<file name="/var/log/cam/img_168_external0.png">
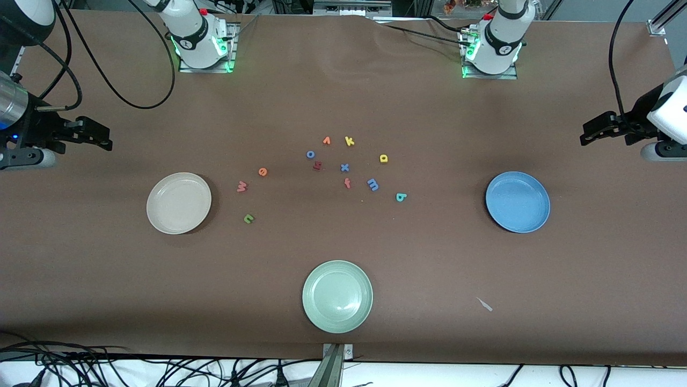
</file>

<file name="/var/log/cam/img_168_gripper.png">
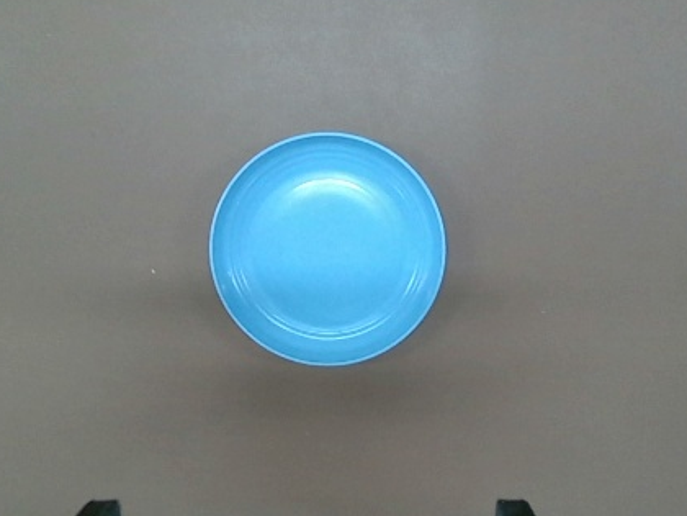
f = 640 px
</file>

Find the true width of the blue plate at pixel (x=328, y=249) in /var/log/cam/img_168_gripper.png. 198 mm
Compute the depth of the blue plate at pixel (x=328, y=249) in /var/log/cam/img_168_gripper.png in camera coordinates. 550 mm
